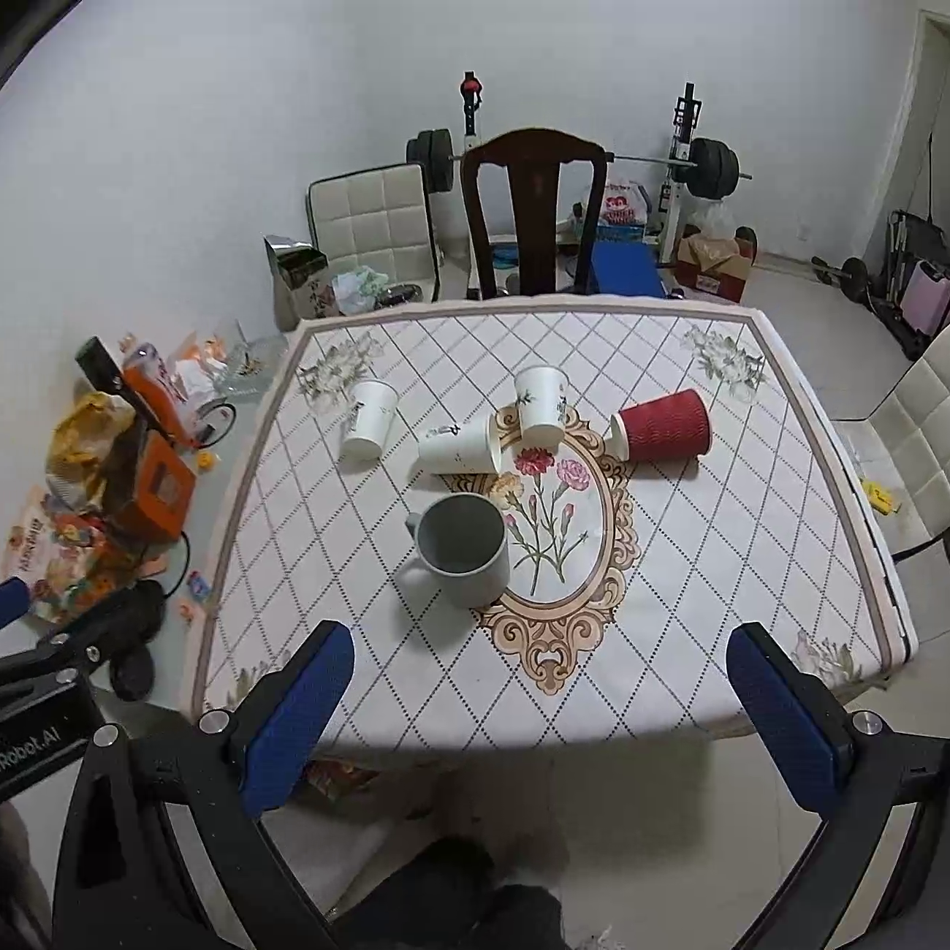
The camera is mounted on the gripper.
Question: Looking from the camera, on which side of the red ribbed paper cup at pixel (670, 427) would you fail to find the grey mug, left or right?
A. left B. right
Answer: B

Question: If a tool must reach the grey mug from the side not facing the red ribbed paper cup at pixel (670, 427), is that left or right, from the camera's view?
A. right B. left
Answer: B

